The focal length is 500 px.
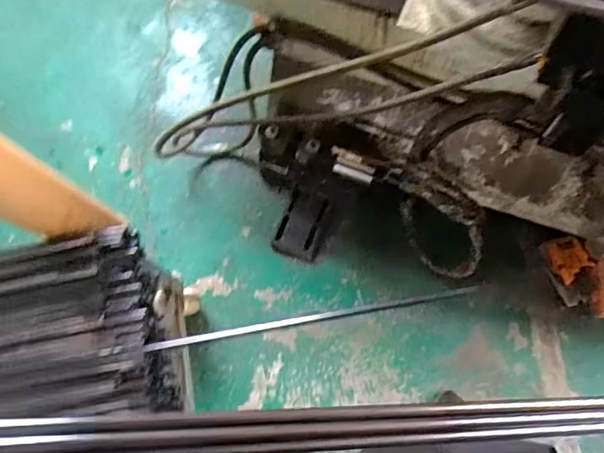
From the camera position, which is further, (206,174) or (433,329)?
(206,174)

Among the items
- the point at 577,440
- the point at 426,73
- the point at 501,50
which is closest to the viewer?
the point at 501,50

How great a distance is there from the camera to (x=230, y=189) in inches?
60.01

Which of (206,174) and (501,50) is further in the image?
(206,174)

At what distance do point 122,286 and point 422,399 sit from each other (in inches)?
36.99

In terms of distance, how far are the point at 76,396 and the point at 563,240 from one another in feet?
4.171

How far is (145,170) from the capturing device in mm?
1546

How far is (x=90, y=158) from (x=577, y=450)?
1.596 metres

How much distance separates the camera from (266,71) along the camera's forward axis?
1300 mm

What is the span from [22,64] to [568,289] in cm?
181.4

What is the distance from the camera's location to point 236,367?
1.359 metres

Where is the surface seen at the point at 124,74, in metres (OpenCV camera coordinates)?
(-0.577, -0.496, 1.643)

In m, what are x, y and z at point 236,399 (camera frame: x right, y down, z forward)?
(-0.175, 0.459, 1.337)

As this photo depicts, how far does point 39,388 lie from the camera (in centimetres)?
64.2

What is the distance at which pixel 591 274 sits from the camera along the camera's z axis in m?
1.344

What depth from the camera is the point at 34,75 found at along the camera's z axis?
1.643 m

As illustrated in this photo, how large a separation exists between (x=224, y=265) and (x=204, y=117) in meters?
0.428

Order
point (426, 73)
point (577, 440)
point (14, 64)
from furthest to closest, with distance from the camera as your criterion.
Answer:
point (14, 64), point (577, 440), point (426, 73)

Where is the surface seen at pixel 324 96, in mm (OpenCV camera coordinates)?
(59, -343, 1334)

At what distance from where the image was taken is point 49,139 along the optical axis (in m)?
1.543

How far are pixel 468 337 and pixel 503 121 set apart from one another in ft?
1.905

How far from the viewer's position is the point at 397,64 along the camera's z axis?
3.886ft

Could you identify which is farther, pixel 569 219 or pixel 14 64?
pixel 14 64
